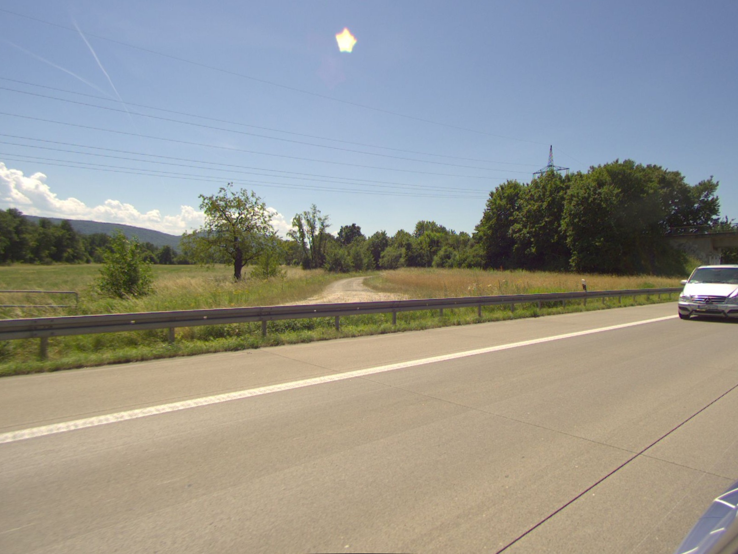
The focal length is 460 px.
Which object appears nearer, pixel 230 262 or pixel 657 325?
pixel 657 325

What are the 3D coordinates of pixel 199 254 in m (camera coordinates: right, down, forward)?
(-16.84, -2.17, 45.19)

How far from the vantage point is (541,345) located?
9483 mm

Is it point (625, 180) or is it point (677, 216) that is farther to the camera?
point (677, 216)

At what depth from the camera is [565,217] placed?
222 feet

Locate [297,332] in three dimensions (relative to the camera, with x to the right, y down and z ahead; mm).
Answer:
(-1718, 1270, 10895)

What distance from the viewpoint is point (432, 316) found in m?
15.6

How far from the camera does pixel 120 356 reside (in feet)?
24.7

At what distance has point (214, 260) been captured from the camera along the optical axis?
4673cm

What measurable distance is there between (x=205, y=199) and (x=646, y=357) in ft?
131

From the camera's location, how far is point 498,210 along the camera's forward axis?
7919 cm

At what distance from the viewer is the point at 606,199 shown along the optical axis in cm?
5815

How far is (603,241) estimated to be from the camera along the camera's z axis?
56.8 meters

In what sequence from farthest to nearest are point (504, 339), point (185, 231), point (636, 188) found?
point (636, 188)
point (185, 231)
point (504, 339)

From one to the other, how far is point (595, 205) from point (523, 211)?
16.7 meters

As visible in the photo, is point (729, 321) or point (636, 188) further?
point (636, 188)

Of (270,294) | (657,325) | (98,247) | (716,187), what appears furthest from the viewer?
(716,187)

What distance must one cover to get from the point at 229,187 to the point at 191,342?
3447 cm

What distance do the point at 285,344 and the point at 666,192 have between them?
250 feet

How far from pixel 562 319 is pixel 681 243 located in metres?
60.0

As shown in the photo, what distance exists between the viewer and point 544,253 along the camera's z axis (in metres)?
72.0

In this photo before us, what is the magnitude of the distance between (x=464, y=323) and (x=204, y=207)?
36828 mm

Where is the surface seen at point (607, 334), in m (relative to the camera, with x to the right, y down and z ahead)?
(5.81, 1.33, 11.27)
